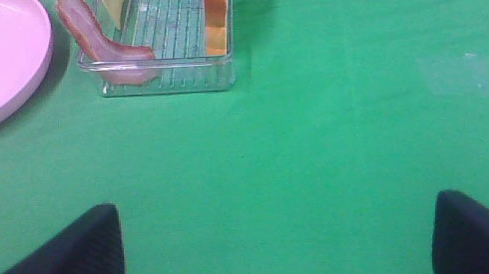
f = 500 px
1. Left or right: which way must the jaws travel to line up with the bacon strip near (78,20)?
Left!
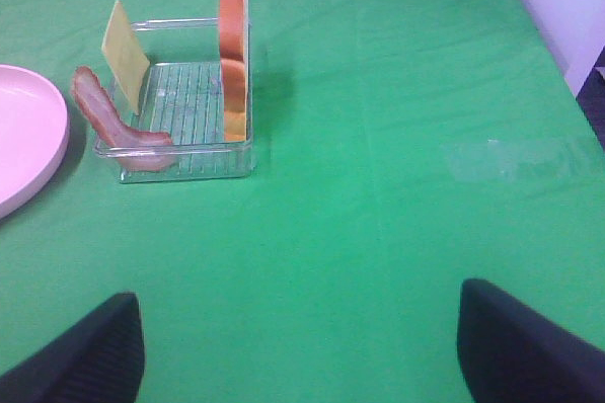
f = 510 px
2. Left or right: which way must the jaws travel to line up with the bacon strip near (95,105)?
Left!
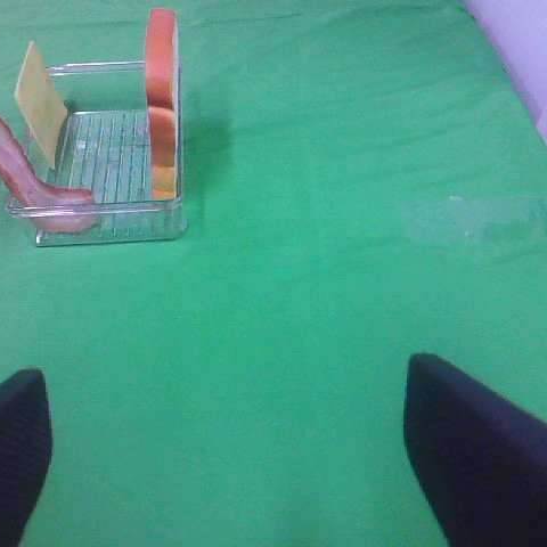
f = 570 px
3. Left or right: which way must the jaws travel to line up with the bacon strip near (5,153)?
Left!
